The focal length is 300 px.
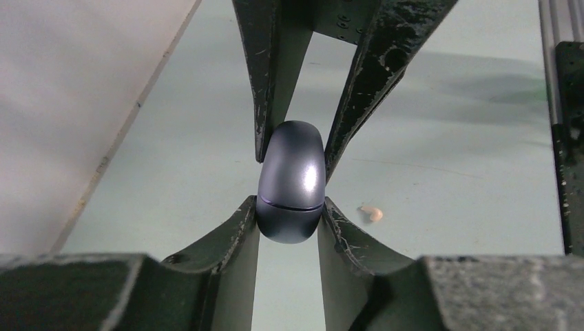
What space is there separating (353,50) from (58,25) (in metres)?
0.483

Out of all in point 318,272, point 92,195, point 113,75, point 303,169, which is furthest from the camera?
point 113,75

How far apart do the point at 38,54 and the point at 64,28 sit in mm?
58

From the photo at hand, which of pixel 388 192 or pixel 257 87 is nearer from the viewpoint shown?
pixel 257 87

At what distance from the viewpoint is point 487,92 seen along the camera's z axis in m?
0.488

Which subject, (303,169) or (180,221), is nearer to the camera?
(303,169)

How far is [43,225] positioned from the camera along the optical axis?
18.32 inches

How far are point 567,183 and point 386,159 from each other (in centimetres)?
24.2

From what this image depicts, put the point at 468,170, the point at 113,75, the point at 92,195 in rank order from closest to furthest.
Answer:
1. the point at 468,170
2. the point at 92,195
3. the point at 113,75

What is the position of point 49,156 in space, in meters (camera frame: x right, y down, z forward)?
(-0.381, -0.014, 0.458)

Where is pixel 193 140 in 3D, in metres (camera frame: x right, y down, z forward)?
(-0.180, -0.045, 0.528)

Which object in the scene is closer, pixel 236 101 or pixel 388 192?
pixel 388 192

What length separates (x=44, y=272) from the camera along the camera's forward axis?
1.35 inches

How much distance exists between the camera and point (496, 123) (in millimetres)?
461

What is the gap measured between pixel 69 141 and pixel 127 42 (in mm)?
214

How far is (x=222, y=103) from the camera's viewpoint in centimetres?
55.5

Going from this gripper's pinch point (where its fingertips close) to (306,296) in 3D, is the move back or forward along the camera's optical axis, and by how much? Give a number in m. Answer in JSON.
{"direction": "forward", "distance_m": 0.240}

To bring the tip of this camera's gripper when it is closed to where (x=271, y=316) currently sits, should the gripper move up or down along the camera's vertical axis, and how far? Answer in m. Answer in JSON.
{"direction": "down", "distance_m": 0.177}

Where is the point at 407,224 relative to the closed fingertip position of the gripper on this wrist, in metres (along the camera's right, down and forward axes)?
(0.159, 0.063, 0.263)

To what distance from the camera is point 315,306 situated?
3.02 inches

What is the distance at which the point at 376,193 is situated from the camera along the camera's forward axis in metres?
0.437

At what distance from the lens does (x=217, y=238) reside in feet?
0.309

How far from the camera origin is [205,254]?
0.081 m

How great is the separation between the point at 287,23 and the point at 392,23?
0.151ft

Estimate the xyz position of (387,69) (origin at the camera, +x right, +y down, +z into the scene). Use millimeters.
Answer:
(34, -35, 108)

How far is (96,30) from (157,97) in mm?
144

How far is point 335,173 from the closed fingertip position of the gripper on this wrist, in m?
0.319
